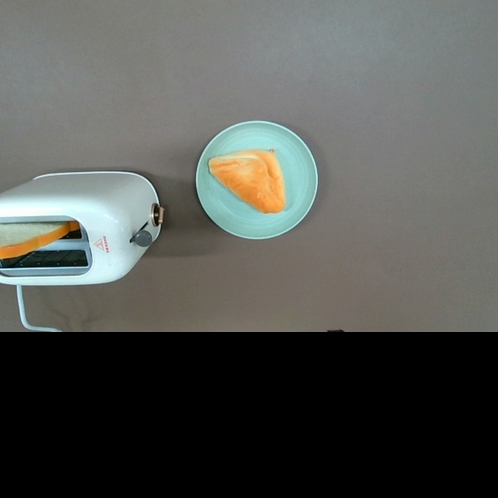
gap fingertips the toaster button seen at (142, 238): 338 mm
